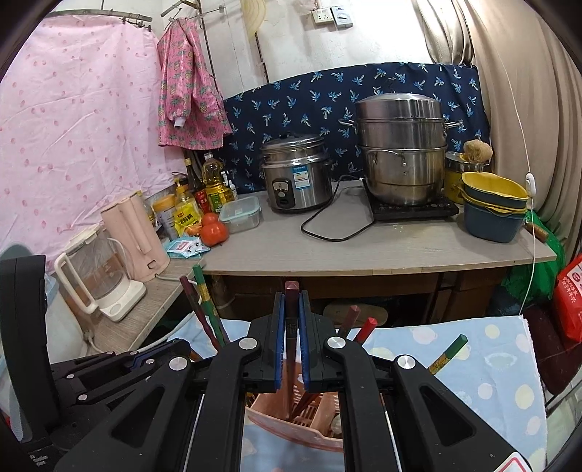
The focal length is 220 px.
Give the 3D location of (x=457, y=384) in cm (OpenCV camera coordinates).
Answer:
(25.2, 21.5, 22.2)

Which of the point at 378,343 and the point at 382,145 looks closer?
the point at 378,343

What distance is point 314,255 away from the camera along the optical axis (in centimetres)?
56.9

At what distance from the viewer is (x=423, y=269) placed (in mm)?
444

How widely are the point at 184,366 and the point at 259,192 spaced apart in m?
1.14

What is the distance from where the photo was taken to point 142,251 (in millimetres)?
490

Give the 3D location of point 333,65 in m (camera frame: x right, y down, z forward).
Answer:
(0.189, -0.825, 0.788)

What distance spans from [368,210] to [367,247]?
0.736ft

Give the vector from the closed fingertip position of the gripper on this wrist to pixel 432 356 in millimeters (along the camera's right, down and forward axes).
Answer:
(229, 148, 155)

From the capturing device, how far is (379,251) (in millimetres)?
525

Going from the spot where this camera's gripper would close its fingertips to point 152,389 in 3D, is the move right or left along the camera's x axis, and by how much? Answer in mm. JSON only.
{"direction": "left", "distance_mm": 45}

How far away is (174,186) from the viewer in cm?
95.8

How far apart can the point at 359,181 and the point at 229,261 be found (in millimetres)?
715

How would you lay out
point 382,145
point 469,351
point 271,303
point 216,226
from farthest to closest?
point 271,303, point 216,226, point 382,145, point 469,351

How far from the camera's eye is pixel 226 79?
0.91 m

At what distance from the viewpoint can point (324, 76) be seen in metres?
0.74

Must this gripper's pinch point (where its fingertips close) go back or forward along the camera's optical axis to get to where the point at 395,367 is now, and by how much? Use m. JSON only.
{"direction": "back", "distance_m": 0.066}

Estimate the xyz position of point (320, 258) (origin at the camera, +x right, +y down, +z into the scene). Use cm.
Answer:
(6.8, 3.5, 55.4)

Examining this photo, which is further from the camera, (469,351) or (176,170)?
(176,170)

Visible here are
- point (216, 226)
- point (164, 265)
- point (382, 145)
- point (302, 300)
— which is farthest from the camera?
point (216, 226)

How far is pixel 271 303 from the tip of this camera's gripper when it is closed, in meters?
0.69

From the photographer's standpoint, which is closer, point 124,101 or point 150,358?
point 150,358

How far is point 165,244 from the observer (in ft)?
2.49

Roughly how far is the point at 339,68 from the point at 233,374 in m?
1.02

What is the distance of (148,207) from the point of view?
81.5 cm

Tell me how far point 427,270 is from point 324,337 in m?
0.46

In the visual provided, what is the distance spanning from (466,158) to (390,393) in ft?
2.82
